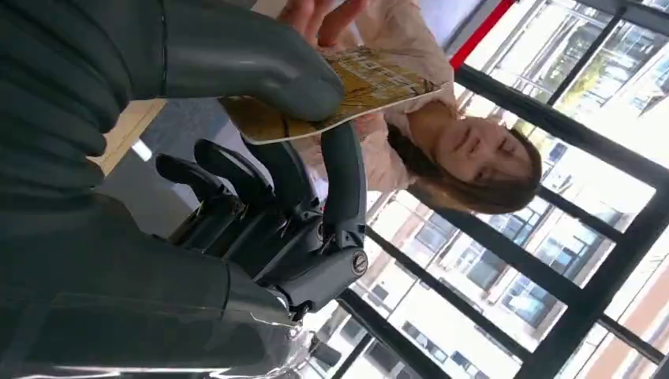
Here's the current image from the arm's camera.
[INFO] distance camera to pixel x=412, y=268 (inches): 131.0
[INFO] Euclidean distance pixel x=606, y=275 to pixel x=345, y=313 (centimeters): 228.6
